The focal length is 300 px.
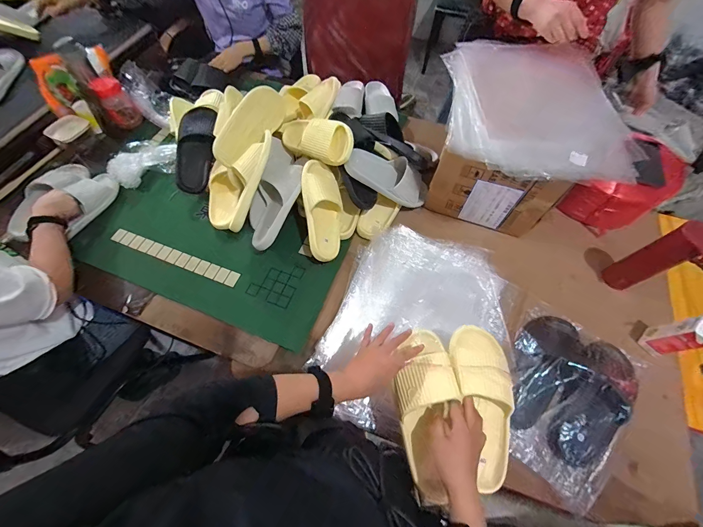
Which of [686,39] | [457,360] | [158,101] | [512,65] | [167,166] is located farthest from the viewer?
[686,39]

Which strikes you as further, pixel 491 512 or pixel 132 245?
pixel 132 245

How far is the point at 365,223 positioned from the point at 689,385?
2.699 ft

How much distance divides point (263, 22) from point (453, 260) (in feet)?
3.661

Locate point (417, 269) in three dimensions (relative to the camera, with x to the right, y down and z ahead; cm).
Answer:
(16.3, 1.4, 74.0)

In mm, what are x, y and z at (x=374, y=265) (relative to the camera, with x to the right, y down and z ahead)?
(55, 4, 726)

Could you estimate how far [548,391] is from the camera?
0.592m

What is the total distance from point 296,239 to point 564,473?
0.748 metres

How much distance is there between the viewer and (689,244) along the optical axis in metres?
0.570

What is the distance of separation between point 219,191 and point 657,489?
1.160 m

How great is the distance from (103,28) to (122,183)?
2.244 ft

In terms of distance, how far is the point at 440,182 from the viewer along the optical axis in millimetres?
739

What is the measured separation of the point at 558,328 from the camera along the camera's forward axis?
66.5cm

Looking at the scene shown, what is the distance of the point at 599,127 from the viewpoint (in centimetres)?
62.8

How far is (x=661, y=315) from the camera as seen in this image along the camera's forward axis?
2.207 ft

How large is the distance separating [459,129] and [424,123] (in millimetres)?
407

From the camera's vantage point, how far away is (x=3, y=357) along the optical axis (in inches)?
26.01

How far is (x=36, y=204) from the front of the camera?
745 mm

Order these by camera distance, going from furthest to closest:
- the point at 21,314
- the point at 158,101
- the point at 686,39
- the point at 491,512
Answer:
1. the point at 686,39
2. the point at 158,101
3. the point at 491,512
4. the point at 21,314

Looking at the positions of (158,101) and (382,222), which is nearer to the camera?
(382,222)

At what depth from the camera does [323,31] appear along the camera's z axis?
116.6 cm

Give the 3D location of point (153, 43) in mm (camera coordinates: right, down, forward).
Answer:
(-735, -818, 1104)

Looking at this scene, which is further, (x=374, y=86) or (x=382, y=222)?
(x=374, y=86)
